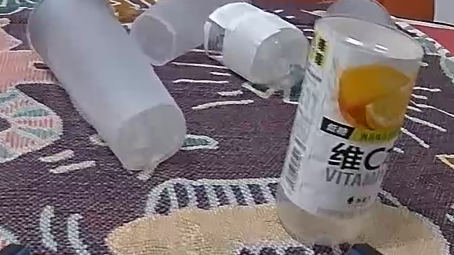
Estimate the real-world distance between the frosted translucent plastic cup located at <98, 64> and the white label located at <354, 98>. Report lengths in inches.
8 in.

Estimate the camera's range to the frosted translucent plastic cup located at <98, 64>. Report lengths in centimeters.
37 cm.

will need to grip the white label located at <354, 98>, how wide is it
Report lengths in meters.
0.06 m.

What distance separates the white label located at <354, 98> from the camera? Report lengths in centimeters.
25 cm.

